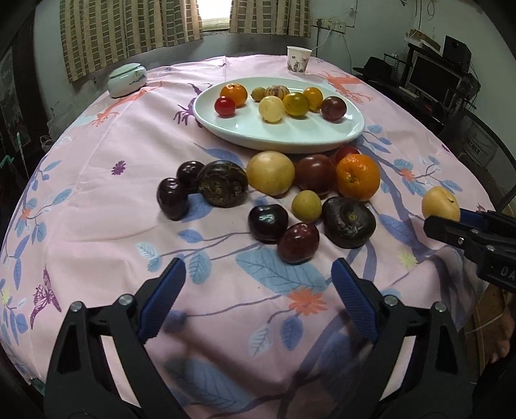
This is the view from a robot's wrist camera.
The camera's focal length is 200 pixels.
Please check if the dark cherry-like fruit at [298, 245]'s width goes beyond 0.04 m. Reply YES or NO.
NO
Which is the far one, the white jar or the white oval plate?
white jar
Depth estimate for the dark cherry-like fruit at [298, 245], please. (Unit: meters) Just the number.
0.131
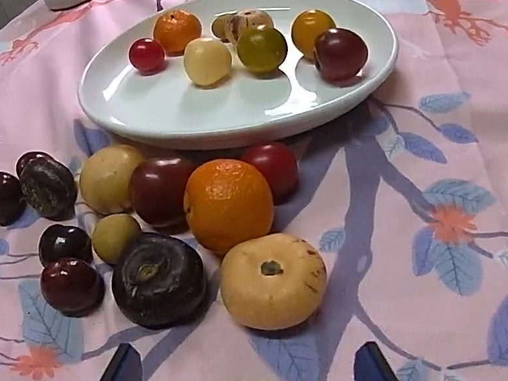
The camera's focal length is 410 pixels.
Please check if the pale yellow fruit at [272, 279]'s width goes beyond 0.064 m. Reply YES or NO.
NO
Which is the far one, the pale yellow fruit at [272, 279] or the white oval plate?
white oval plate
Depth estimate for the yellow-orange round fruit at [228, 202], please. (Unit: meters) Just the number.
0.181
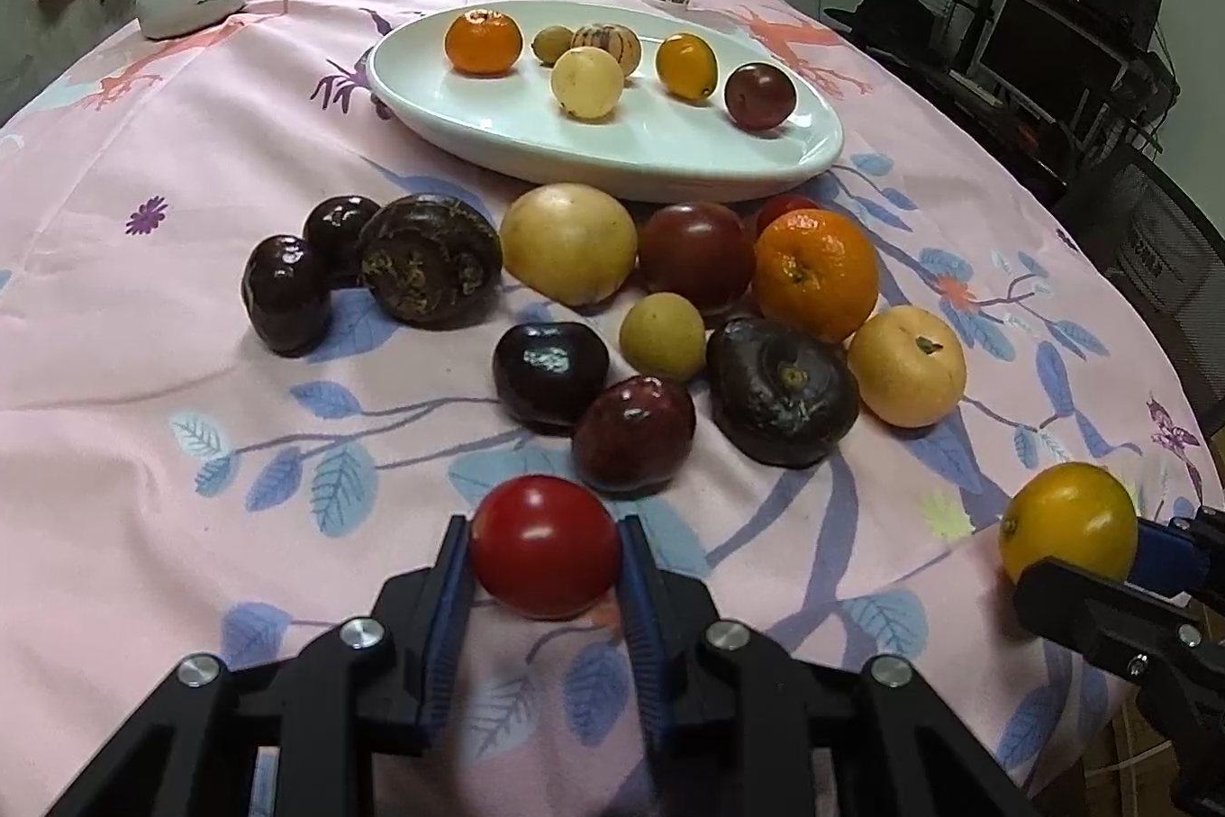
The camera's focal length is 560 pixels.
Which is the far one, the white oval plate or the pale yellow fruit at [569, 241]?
white oval plate
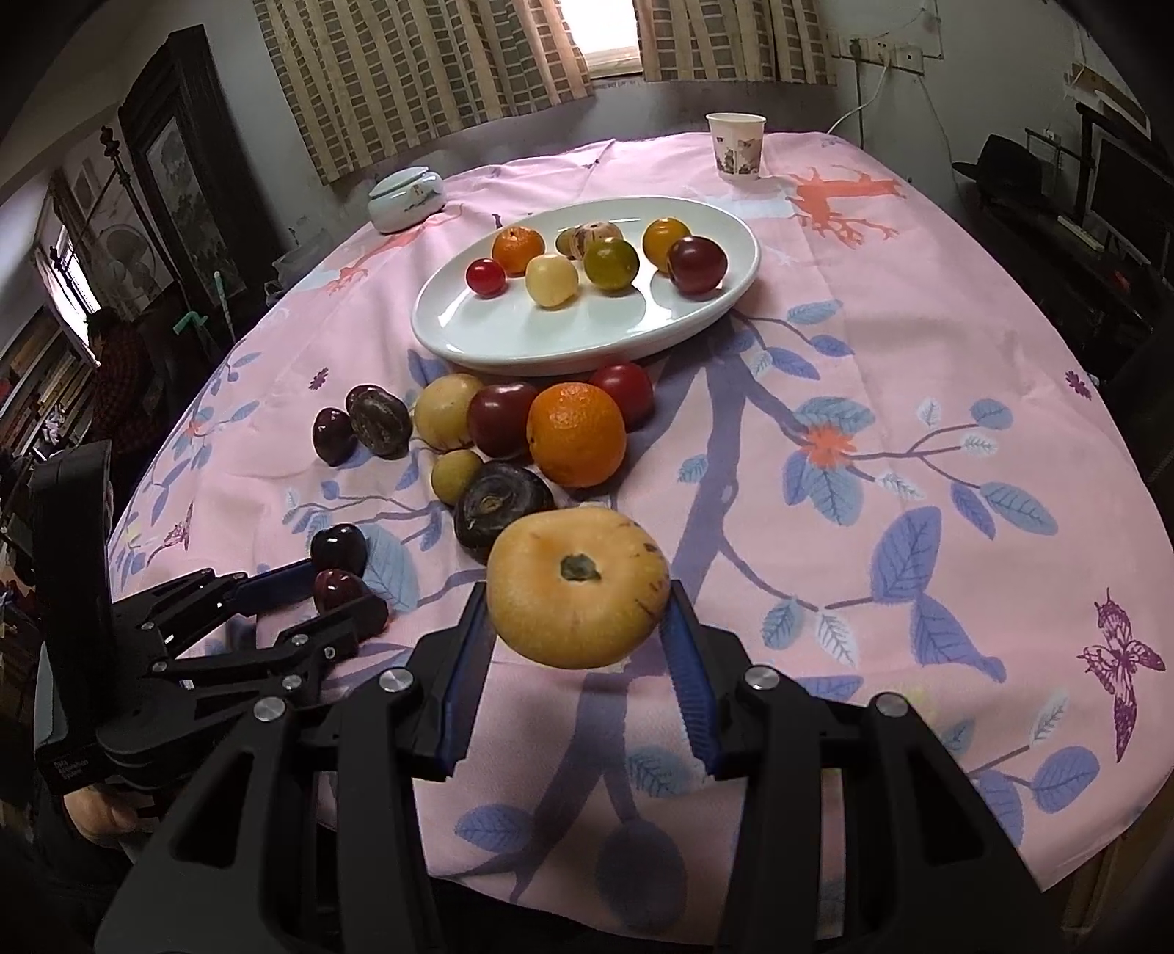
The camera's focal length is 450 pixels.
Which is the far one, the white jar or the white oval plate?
white jar
